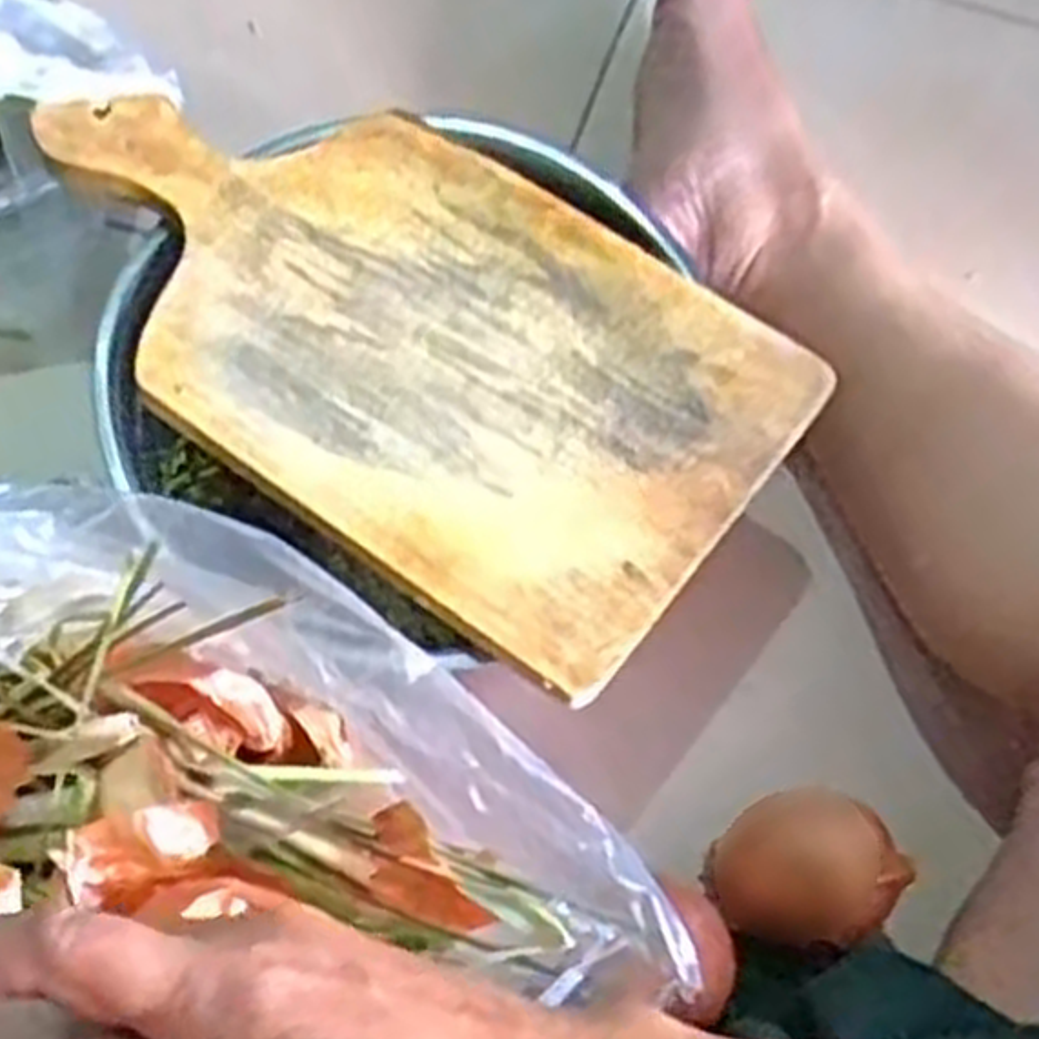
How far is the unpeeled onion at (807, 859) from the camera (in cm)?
53.7
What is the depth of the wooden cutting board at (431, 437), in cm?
56.3
